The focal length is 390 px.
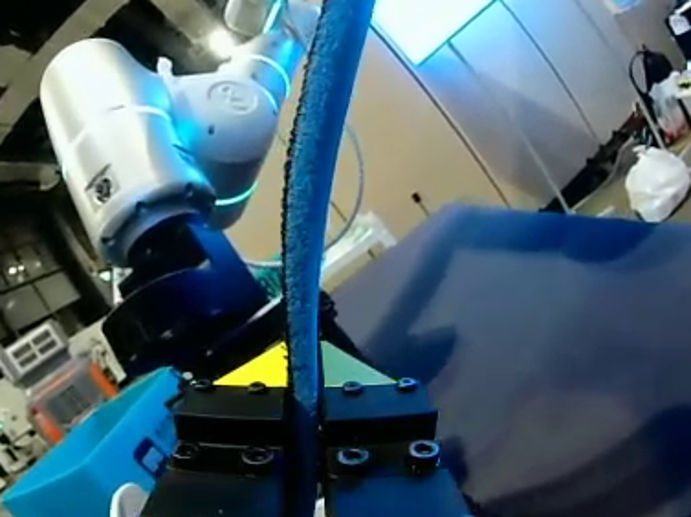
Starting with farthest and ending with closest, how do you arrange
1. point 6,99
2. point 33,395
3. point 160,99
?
1. point 6,99
2. point 33,395
3. point 160,99

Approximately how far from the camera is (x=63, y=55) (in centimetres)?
22.4

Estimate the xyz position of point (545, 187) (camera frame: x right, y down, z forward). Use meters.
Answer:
(1.188, -0.370, 2.048)

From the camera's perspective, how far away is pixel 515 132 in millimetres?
1964

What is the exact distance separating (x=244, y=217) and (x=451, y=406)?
6.971ft

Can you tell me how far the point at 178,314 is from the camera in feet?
0.562

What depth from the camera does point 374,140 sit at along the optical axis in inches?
79.21

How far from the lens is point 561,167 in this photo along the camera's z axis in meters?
2.062

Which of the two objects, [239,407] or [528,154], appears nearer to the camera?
[239,407]

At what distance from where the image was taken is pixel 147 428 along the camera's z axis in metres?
0.477

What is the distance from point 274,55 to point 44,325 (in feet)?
10.570

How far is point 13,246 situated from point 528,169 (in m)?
8.456

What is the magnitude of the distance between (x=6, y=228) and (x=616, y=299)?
8837mm

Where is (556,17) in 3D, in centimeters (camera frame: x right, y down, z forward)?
(136.3, -140.0, 179.3)

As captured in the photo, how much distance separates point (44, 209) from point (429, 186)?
7892mm

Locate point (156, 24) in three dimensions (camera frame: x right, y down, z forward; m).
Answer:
(-2.845, -3.482, 4.577)

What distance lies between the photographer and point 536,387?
273 millimetres

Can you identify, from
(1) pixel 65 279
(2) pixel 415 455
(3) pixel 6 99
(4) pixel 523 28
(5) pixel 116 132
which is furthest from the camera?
(1) pixel 65 279

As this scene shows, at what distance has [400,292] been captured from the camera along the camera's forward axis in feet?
2.227

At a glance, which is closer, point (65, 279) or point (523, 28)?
point (523, 28)

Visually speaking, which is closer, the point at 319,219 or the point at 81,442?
the point at 319,219

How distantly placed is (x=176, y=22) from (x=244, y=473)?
6207 mm

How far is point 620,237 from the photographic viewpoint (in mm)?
329
